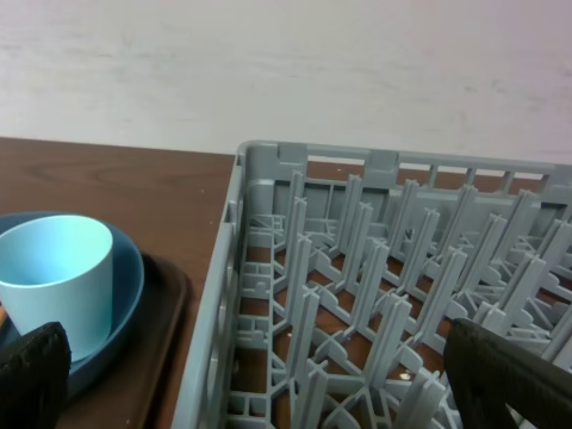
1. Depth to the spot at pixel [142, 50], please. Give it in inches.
About 20.9in.
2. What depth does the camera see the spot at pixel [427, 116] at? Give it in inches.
Approximately 23.3in.
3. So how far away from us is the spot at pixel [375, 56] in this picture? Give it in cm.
About 54.6cm from the camera.
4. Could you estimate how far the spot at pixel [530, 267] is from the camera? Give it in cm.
The spot at pixel [530, 267] sits about 33.7cm away.
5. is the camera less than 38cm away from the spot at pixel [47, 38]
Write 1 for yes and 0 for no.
0
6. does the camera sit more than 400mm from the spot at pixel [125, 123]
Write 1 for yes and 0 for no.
1
